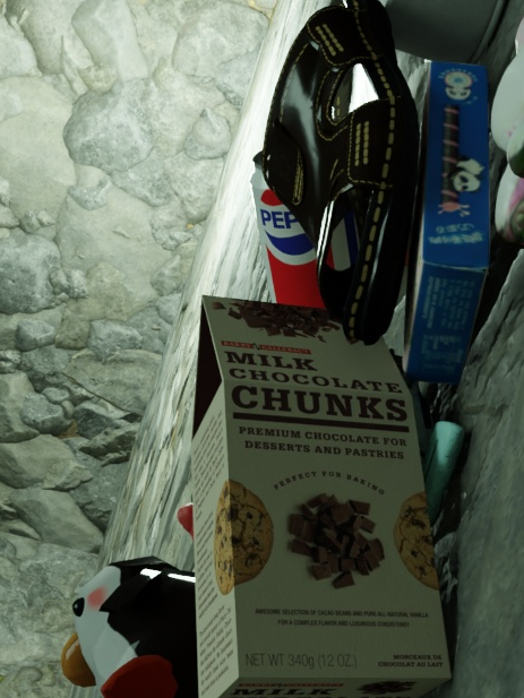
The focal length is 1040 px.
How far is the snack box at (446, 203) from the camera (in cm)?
53.9
